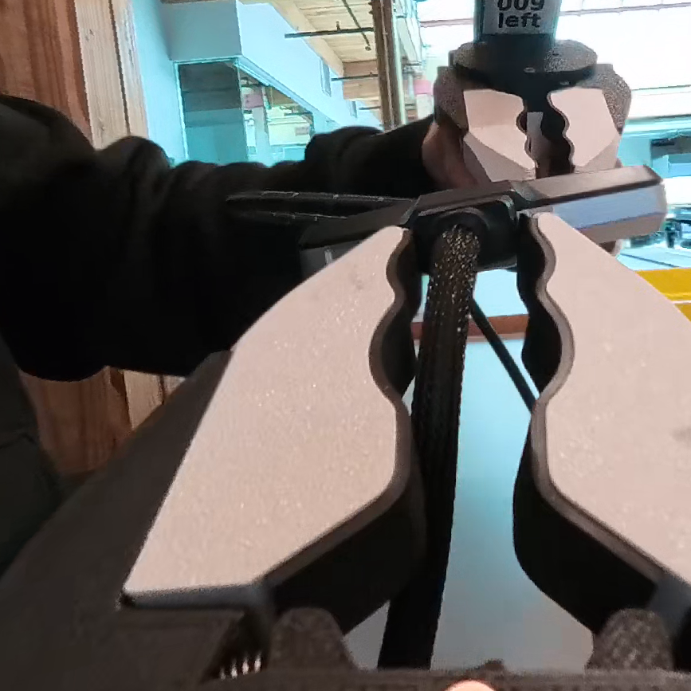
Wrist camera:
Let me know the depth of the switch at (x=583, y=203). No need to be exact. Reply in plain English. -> Roughly 15 cm from the viewpoint.
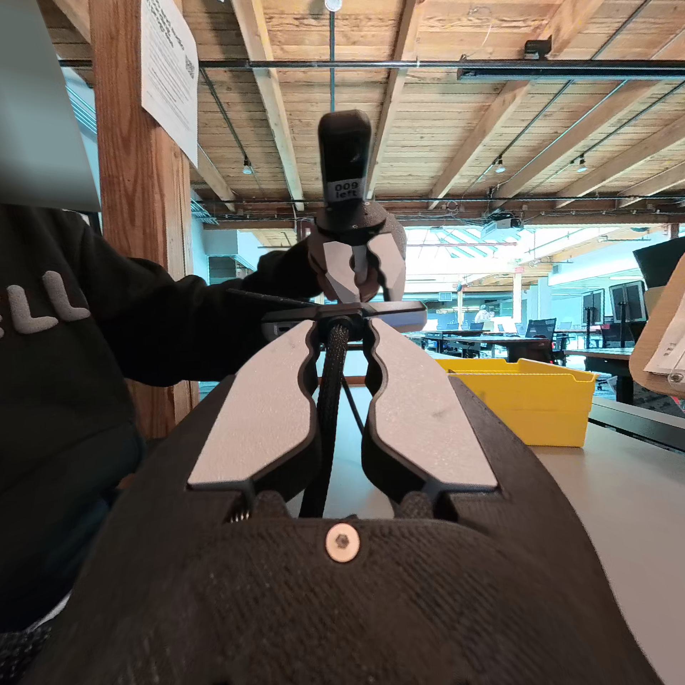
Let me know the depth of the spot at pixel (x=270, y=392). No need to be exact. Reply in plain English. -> Roughly 9 cm from the viewpoint.
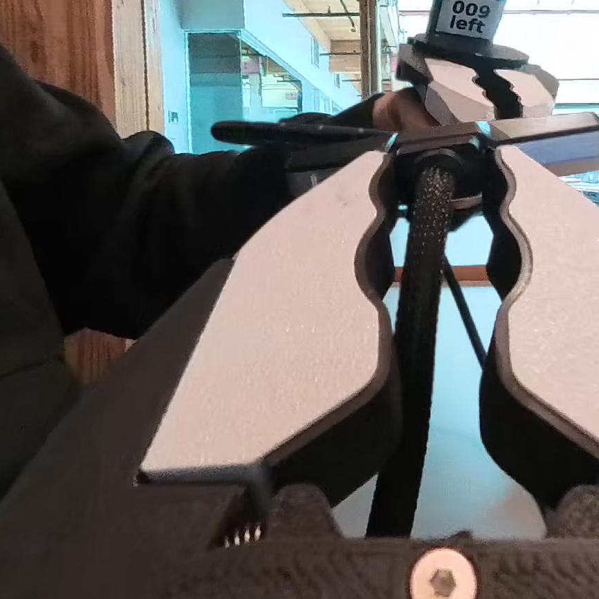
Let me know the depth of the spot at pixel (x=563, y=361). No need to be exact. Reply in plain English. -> Roughly 7 cm from the viewpoint.
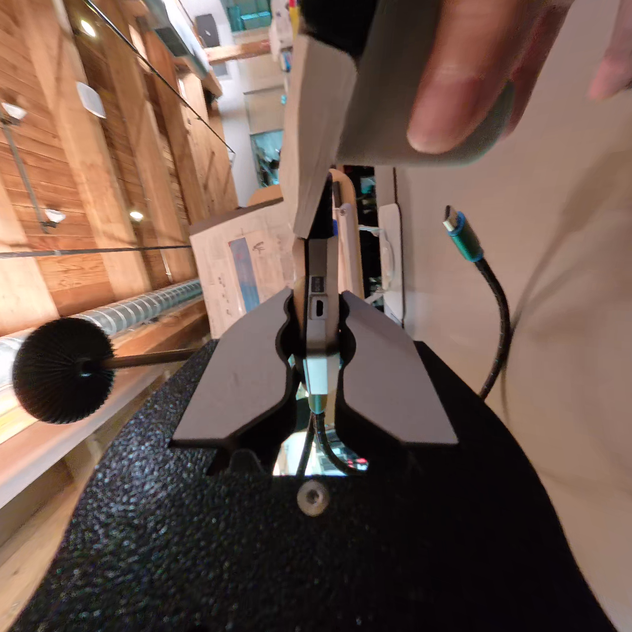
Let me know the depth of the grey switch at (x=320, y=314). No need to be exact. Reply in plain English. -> Roughly 10 cm from the viewpoint.
